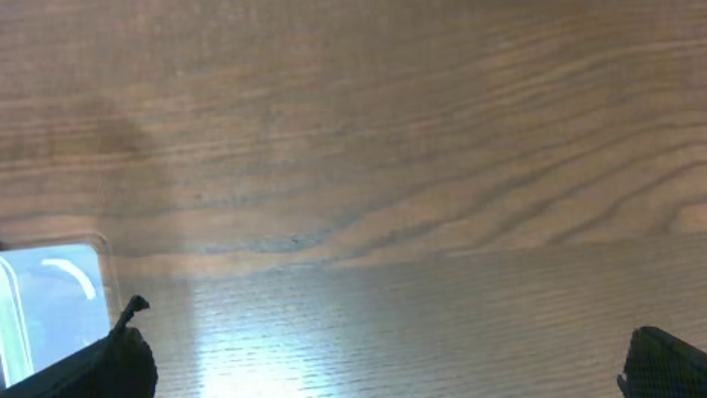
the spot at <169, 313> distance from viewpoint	32.8 cm.
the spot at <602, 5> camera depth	30.3 cm.
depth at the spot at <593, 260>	31.0 cm.
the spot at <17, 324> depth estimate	33.4 cm.
